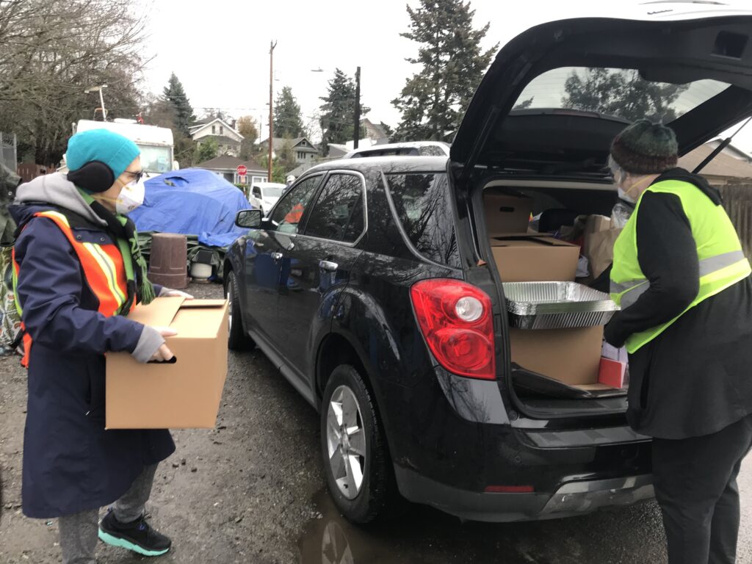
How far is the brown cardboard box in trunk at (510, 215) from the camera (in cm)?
314.5
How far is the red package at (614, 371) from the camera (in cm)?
271.1
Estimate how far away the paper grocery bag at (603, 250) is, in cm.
322.5
